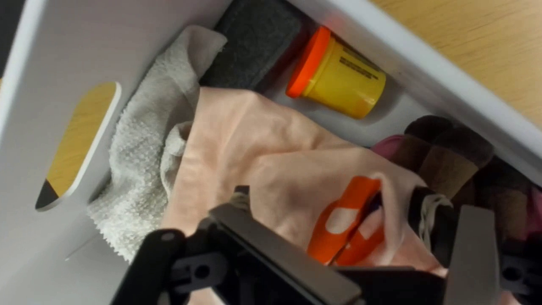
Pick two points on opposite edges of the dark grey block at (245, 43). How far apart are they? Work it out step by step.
Actual size ≈ 5.5 cm
Edge pixels: (216, 24), (283, 70)
Size in the image = √((283 − 216)² + (70 − 24)²) = 81 px
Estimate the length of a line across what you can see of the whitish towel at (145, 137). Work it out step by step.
Actual size ≈ 4.5 cm
Edge pixels: (115, 126), (183, 151)
Size in the image = √((183 − 115)² + (151 − 126)²) = 72 px
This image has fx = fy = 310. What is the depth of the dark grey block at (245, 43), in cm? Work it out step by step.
Depth = focal length × actual size ÷ size in the image = 310 × 5.5 ÷ 81 = 21.0 cm
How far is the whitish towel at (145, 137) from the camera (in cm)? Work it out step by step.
Depth = focal length × actual size ÷ size in the image = 310 × 4.5 ÷ 72 = 19.4 cm
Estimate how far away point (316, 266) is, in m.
0.083
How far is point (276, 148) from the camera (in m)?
0.187
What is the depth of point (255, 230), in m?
0.102
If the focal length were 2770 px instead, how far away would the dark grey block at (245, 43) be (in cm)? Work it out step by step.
Depth = focal length × actual size ÷ size in the image = 2770 × 5.5 ÷ 81 = 188.1 cm
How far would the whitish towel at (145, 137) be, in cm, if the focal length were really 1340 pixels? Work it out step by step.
Depth = focal length × actual size ÷ size in the image = 1340 × 4.5 ÷ 72 = 83.8 cm
